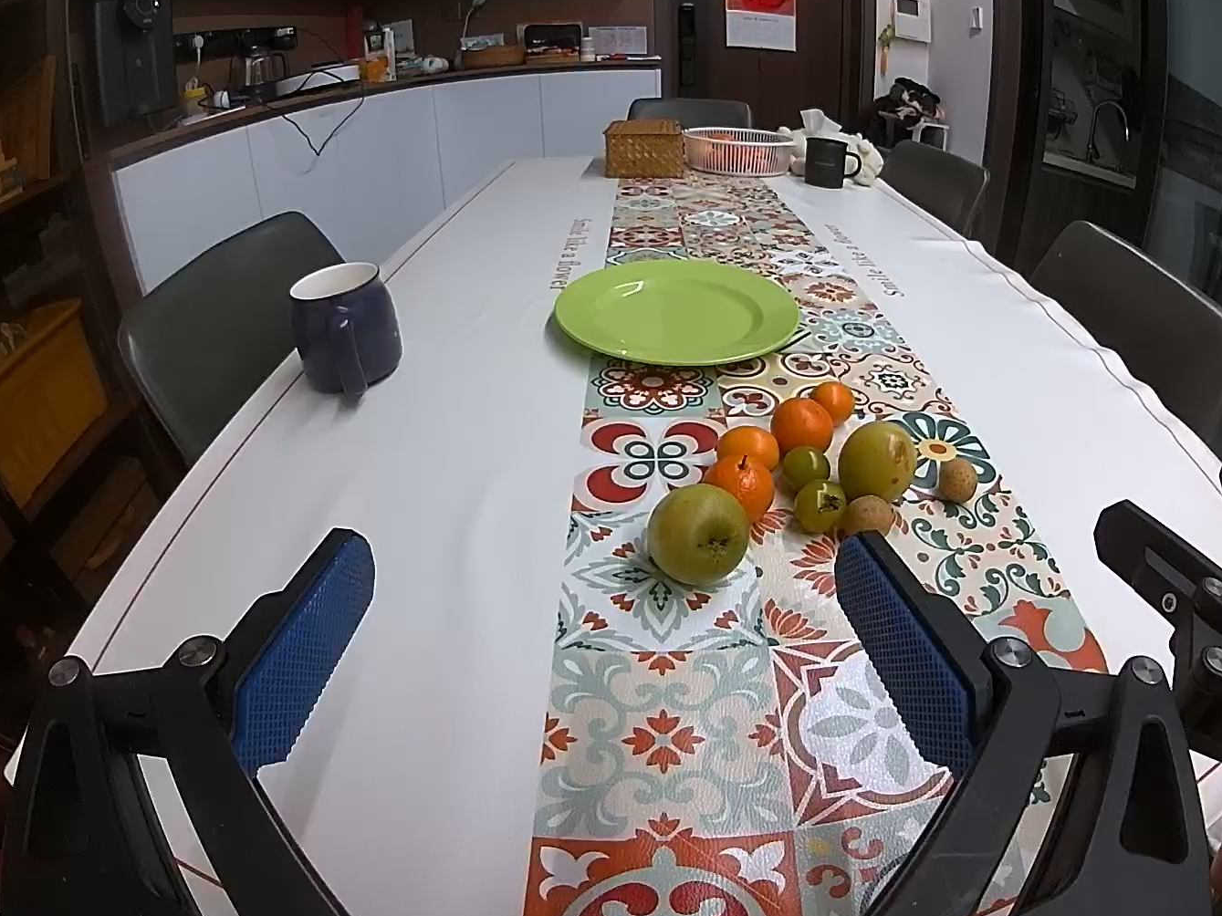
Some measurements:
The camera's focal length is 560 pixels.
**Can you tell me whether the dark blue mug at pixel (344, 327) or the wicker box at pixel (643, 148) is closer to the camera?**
the dark blue mug

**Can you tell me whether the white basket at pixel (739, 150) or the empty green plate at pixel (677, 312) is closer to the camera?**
the empty green plate

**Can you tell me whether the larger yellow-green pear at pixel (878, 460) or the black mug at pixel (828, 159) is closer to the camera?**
the larger yellow-green pear

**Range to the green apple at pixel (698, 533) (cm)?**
approximately 24.4 cm

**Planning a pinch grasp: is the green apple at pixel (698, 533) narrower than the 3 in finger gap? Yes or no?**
yes

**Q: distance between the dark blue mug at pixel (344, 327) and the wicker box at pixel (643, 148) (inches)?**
approximately 32.6 in

